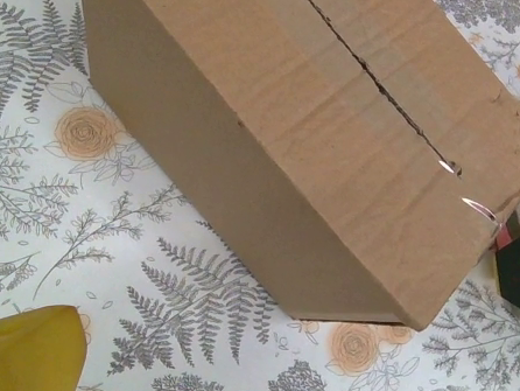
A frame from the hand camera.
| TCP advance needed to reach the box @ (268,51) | 132 mm |
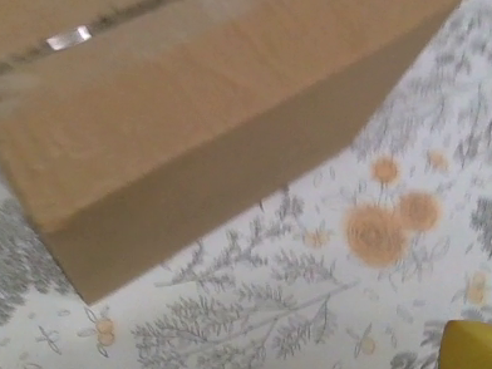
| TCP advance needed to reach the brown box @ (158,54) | 136 mm |
